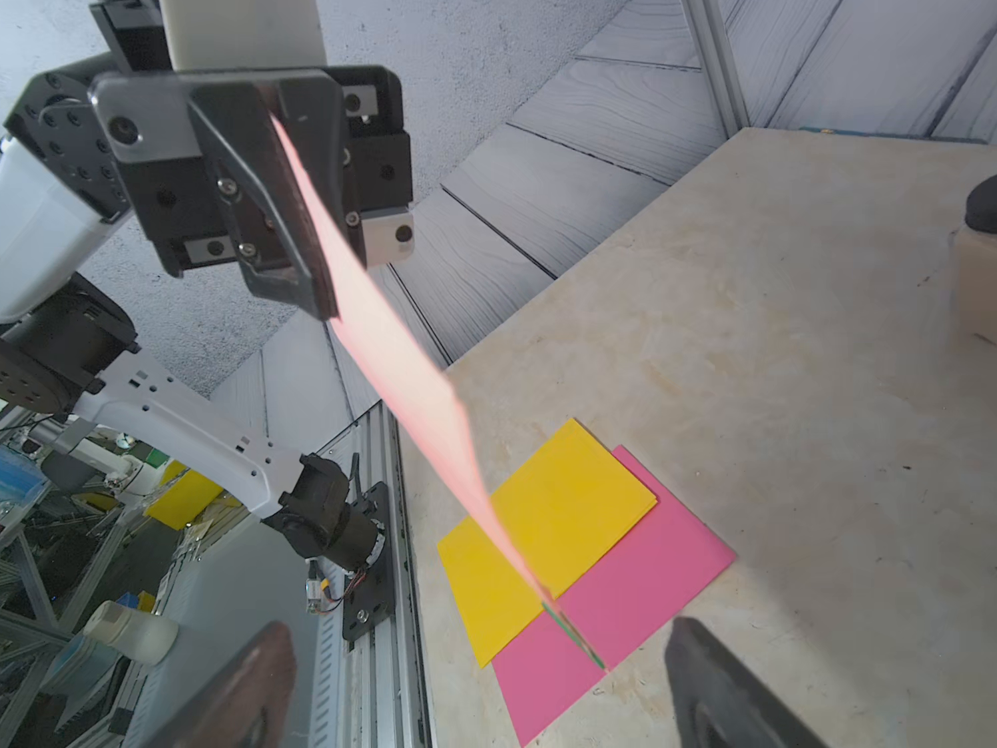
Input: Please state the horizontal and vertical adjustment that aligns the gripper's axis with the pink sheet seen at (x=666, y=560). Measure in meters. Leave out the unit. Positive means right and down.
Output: (+0.141, +0.190)
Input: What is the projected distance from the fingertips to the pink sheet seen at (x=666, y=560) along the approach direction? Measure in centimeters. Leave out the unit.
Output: 19.2
